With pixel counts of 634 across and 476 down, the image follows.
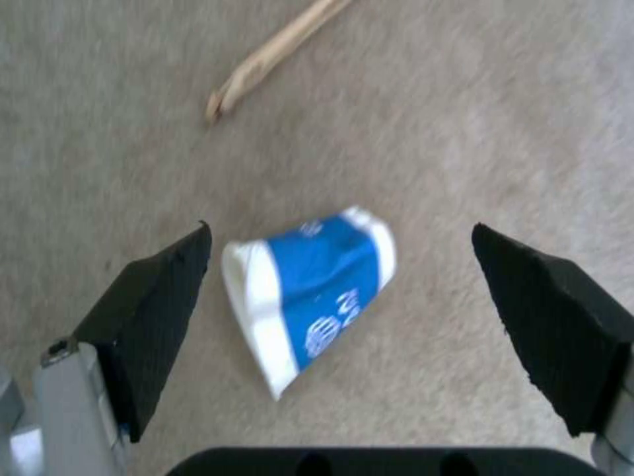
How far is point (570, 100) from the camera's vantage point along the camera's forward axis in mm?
360

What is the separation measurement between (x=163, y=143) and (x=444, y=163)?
0.253m

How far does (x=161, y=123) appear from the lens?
23.9cm

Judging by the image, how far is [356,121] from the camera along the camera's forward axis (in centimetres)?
28.6

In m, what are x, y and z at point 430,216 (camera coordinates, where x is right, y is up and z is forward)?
(0.108, 0.015, 0.310)

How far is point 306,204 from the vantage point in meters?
0.268

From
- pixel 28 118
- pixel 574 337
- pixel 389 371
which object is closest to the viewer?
pixel 574 337

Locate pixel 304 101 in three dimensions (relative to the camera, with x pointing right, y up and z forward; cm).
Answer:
(-1.3, 8.7, 27.3)

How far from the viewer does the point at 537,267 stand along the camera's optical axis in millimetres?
91

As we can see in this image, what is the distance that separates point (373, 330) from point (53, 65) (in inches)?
11.49

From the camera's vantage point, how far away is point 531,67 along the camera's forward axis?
34.6 cm

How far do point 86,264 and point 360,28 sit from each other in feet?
0.872

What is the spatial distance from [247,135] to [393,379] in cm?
20.8

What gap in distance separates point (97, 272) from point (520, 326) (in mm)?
251

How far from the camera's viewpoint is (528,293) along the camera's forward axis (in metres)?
0.095

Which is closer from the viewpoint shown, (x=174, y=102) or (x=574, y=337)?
(x=574, y=337)

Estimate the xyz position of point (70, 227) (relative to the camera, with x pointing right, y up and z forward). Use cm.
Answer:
(-17.4, 0.5, 21.8)

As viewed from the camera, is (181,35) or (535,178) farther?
(535,178)

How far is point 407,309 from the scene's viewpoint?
30.3 centimetres

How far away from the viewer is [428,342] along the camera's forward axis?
30.9cm

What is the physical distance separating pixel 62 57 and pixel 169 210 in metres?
0.108

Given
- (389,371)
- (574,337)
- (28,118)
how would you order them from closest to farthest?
(574,337)
(28,118)
(389,371)
